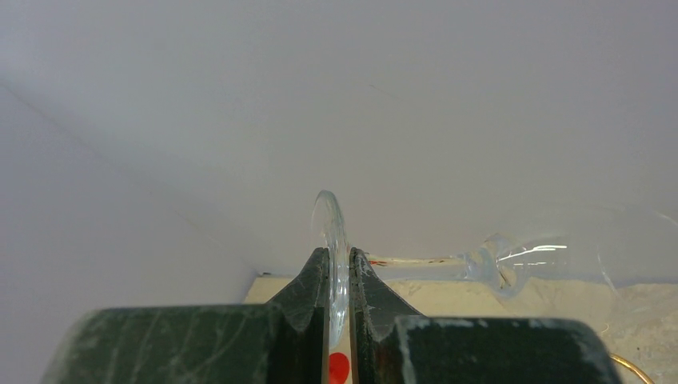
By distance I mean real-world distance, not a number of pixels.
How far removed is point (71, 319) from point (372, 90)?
2.630 ft

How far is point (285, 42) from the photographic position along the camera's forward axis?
352mm

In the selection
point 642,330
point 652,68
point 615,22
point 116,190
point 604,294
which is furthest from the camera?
point 116,190

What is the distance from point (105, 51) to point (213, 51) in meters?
0.195

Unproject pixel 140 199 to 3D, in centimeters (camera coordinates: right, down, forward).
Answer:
(-51.2, 0.7, 86.0)

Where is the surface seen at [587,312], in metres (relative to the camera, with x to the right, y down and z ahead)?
(0.345, 0.165, 0.489)

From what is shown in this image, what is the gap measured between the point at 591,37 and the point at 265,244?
0.767 meters

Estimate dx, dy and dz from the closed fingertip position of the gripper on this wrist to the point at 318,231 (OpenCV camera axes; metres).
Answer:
(-0.052, 0.044, 0.549)

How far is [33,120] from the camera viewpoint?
0.720m

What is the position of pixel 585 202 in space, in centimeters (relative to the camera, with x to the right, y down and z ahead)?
(28.7, 0.6, 41.1)

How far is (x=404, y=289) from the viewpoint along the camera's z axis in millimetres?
671

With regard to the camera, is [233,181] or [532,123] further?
[233,181]

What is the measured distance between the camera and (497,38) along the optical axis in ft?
0.913

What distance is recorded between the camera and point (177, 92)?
1.605ft

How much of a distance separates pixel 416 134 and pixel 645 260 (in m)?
0.355

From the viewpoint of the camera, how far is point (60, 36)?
18.65 inches

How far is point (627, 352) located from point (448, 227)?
275 millimetres

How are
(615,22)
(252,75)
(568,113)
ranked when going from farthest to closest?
(252,75) > (568,113) > (615,22)

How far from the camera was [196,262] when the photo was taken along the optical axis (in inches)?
37.29

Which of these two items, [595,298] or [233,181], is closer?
[595,298]

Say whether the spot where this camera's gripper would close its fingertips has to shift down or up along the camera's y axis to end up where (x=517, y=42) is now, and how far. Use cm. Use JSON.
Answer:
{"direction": "up", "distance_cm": 15.0}

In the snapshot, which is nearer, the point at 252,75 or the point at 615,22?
the point at 615,22

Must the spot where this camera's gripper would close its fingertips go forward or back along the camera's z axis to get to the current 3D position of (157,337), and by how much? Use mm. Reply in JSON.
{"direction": "back", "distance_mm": 117}

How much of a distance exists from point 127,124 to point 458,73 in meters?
0.582

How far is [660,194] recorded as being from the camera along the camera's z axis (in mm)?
367

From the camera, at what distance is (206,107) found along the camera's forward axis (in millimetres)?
495

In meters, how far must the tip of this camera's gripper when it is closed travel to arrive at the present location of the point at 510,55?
0.244
